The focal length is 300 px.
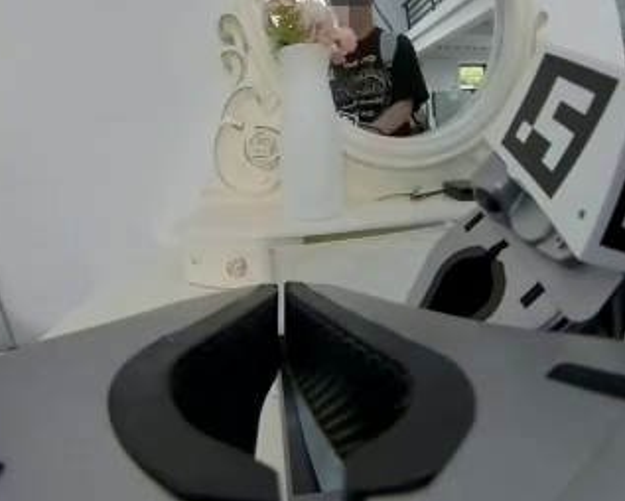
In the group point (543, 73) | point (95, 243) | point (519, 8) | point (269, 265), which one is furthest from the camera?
point (95, 243)

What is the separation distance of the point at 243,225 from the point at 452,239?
0.932 feet

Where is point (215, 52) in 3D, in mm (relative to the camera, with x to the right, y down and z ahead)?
(-157, -315, 389)

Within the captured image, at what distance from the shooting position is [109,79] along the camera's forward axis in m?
0.409

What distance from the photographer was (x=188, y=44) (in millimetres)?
383

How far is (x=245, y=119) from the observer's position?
0.434 meters

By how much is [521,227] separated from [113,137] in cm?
60.5

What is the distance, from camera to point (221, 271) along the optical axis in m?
0.404

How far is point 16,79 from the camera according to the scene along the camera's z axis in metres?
0.398

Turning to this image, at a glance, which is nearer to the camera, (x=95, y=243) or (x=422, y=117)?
(x=422, y=117)

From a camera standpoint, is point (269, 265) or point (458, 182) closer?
point (269, 265)

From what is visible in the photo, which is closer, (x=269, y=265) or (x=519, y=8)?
(x=269, y=265)

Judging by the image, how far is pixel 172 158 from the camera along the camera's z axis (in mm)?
468

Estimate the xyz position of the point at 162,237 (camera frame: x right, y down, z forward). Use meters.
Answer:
(-0.282, -0.012, 0.532)

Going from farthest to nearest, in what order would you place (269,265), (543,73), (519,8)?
1. (519,8)
2. (269,265)
3. (543,73)

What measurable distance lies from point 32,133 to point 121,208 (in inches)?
11.38

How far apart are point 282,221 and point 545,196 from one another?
335mm

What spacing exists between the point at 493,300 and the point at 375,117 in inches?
16.96

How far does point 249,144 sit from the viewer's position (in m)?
0.446

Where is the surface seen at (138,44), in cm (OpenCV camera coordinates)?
(-31.1, -34.7, 38.2)

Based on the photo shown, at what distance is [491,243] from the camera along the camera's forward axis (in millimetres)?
159

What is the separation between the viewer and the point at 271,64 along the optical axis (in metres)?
0.387

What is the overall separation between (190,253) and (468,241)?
34.9 cm
